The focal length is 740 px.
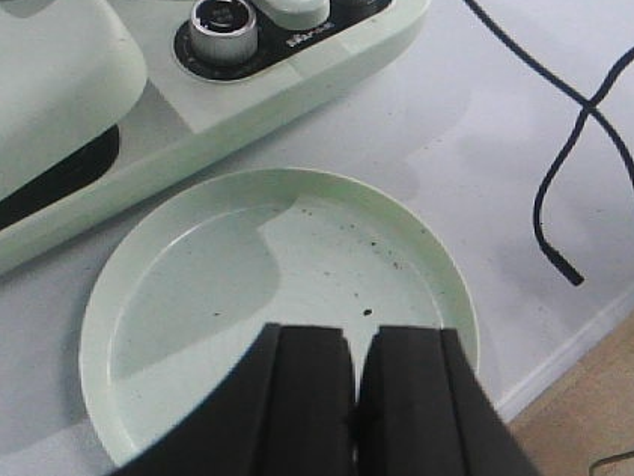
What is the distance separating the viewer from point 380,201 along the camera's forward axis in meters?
0.40

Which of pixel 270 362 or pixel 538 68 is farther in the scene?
pixel 538 68

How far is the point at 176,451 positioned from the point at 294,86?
1.046ft

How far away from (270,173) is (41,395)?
0.505 feet

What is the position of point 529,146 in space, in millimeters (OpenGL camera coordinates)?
(131, 56, -447)

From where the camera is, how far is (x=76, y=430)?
13.64 inches

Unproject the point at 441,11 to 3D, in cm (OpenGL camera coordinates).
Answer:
(8.6, 15.6, -50.1)

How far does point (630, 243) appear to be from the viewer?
0.42 m

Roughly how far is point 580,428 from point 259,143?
916mm

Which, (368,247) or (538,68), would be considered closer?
(368,247)

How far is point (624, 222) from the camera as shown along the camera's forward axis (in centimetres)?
42.5

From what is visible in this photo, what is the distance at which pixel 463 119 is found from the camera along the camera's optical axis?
1.492 feet

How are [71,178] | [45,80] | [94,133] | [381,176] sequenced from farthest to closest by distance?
[381,176], [71,178], [94,133], [45,80]

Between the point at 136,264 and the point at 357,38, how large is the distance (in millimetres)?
168

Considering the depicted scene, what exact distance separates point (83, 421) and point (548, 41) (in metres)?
0.37

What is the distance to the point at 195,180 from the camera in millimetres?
414

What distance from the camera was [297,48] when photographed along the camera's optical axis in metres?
0.39

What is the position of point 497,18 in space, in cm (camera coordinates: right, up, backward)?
(12.5, 15.1, -50.0)

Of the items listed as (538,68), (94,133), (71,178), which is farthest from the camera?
(538,68)

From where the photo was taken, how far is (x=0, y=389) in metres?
0.35

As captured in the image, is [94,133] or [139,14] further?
[139,14]

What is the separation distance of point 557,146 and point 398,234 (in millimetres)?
129

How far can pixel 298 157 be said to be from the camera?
17.02 inches
